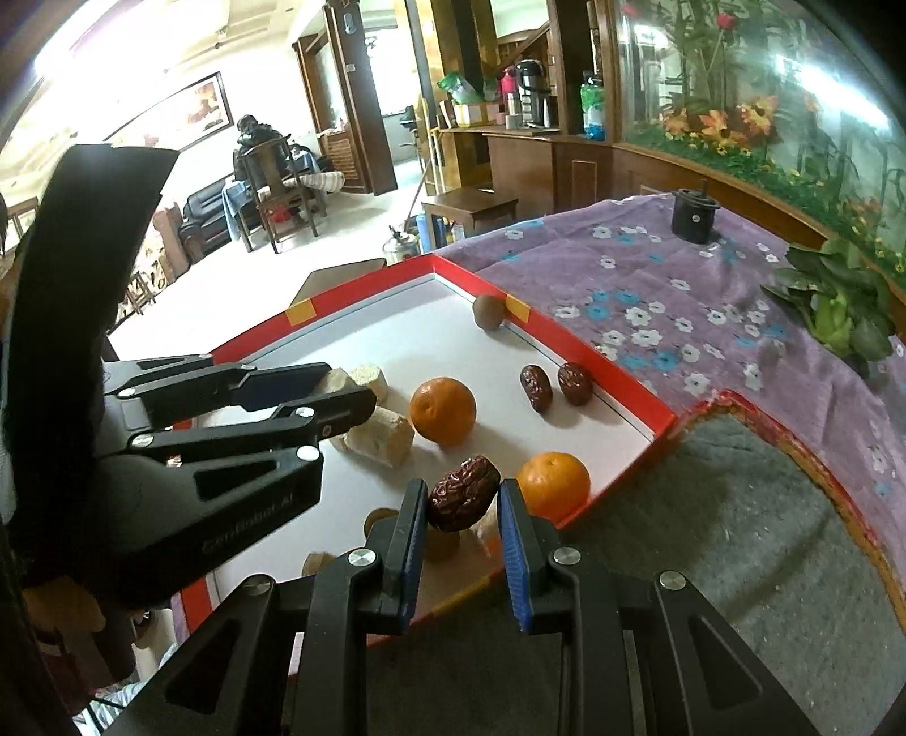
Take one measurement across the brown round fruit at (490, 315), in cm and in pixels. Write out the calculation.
Real size ≈ 2.7 cm
Edge pixels: (488, 295), (492, 331)
Size in pixels = √((492 - 488)² + (331 - 295)²) = 36 px
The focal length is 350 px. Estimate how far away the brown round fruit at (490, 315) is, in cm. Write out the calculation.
Distance = focal length · real size / size in pixels = 350 · 2.7 / 36 = 26.3 cm
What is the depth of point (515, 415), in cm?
20.0
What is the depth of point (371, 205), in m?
2.85
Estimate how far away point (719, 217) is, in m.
0.39
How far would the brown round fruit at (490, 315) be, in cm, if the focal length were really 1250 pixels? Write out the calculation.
Distance = focal length · real size / size in pixels = 1250 · 2.7 / 36 = 93.8 cm
